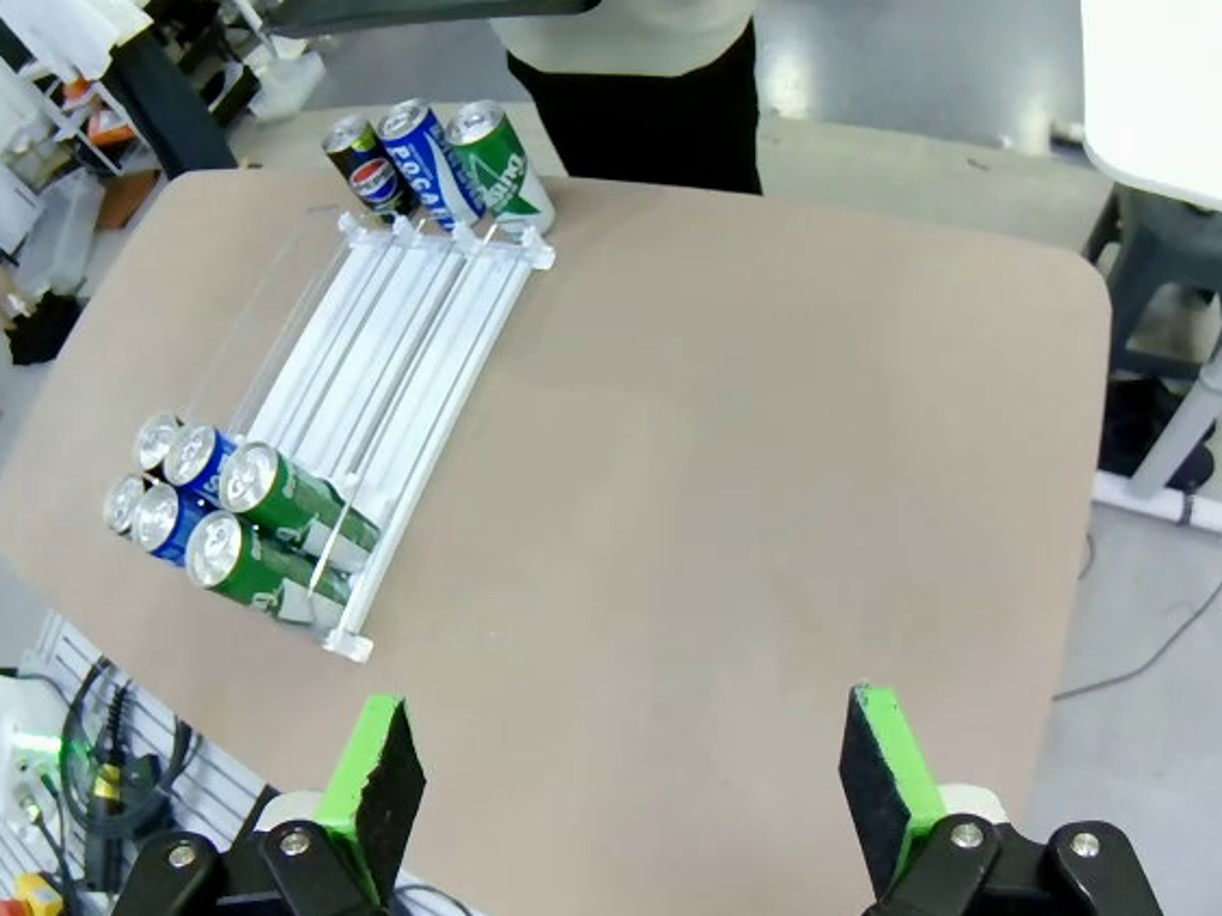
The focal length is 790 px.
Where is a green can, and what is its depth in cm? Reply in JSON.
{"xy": [485, 142], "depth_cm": 58.5}
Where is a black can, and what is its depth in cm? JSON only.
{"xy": [354, 148], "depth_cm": 65.4}
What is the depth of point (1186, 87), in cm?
60.2
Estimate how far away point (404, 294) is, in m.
0.69
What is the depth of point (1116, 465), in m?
1.32
